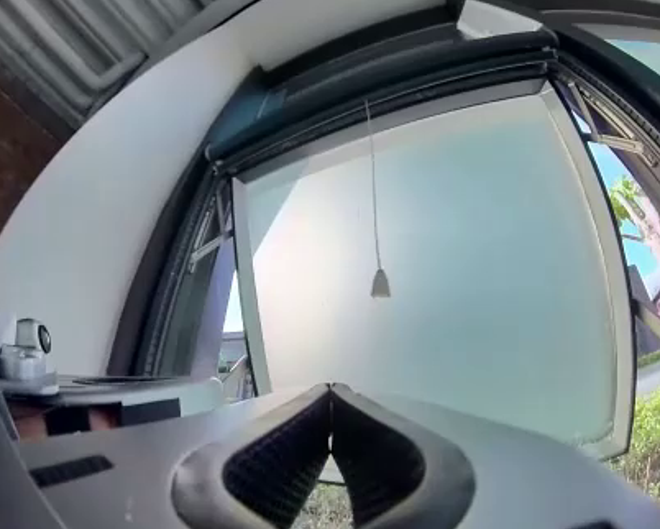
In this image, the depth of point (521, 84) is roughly 37.3 cm.
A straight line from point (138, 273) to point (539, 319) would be 75.2 cm long.
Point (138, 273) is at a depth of 41.1 cm.
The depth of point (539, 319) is 36.6 cm.
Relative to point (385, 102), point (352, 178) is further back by 8.8 cm.
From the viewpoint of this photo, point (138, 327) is 36.2 cm away.
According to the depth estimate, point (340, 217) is 53.0 cm from the camera.
